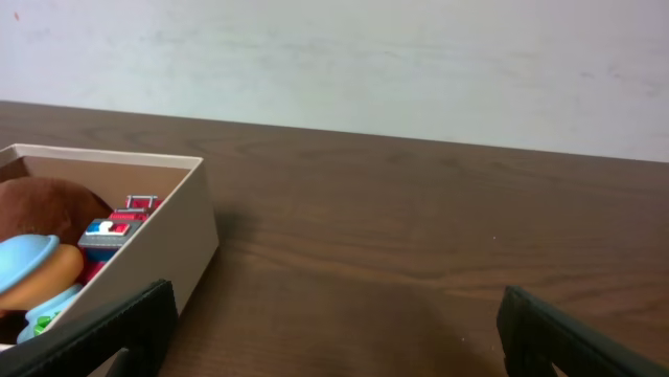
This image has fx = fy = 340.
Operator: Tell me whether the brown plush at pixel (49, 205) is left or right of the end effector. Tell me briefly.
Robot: That's left.
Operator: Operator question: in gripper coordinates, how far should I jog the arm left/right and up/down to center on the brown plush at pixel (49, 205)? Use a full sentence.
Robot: The gripper should go 223 millimetres to the left and 52 millimetres down.
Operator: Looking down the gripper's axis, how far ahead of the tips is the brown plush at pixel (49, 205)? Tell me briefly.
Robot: Approx. 161 millimetres.
